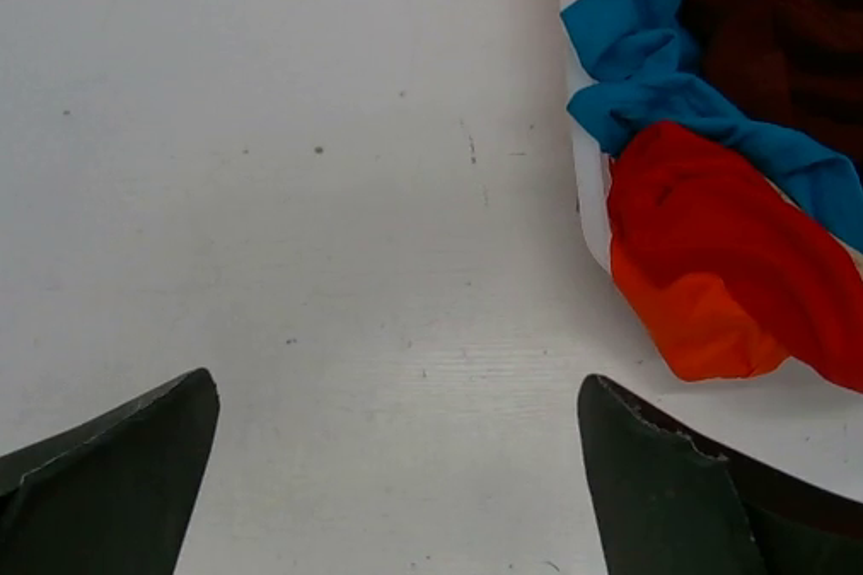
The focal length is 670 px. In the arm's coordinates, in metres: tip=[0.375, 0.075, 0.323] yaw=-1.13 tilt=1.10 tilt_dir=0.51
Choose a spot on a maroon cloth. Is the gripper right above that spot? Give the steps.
Maroon cloth: at (829, 31)
Going straight down, the gripper lands at: (478, 435)
Error right in the picture ≈ 0.178 m
Error up in the picture ≈ 0.183 m
Picture right, in the arm's axes = (cos(yaw), sin(yaw)) = (cos(-1.13), sin(-1.13)) = (0.427, -0.904)
Picture up, in the arm's axes = (-sin(yaw), cos(yaw)) = (0.904, 0.427)
Move = error right × picture right + error up × picture up = 0.178 × (0.427, -0.904) + 0.183 × (0.904, 0.427) = (0.241, -0.083) m
Goal = tip + move = (0.375, 0.075) + (0.241, -0.083) = (0.616, -0.008) m
Length of the move = √(0.241² + (-0.083)²) = 0.255 m
Lined up (within 0.02 m)? 0.255 ≥ 0.02, so no
